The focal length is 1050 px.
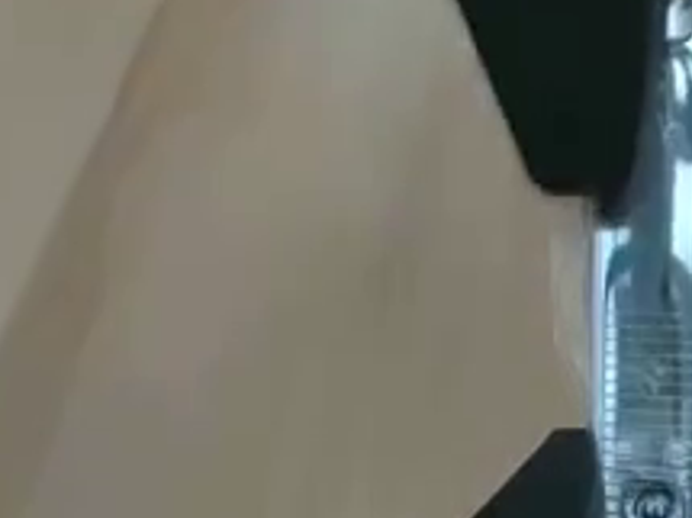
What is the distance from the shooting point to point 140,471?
7.62 inches

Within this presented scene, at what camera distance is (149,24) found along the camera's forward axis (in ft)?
0.87

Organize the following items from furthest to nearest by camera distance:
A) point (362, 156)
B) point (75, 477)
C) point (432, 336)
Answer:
point (362, 156) > point (432, 336) > point (75, 477)

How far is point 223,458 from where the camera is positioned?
0.647ft

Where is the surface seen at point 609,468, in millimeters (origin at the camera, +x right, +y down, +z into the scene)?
(26, 21, 100)

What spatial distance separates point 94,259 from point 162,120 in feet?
0.14

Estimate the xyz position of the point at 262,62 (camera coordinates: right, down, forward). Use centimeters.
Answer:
(-1.8, -4.7, 26.4)

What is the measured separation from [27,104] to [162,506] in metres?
0.10

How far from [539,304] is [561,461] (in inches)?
5.55

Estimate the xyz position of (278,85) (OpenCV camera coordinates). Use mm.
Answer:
(-14, -41, 260)

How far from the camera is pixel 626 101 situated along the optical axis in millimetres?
103

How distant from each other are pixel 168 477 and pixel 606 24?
124 mm

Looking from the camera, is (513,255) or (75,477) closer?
(75,477)

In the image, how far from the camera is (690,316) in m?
0.10

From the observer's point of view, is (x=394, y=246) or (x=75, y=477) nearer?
(x=75, y=477)

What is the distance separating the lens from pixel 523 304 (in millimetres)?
231

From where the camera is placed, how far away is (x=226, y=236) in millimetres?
229

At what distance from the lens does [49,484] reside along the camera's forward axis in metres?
0.19

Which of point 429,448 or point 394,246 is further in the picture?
point 394,246

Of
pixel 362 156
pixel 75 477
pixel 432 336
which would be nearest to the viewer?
pixel 75 477

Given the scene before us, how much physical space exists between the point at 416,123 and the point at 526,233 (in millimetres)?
40

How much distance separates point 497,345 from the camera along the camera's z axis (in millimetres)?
222
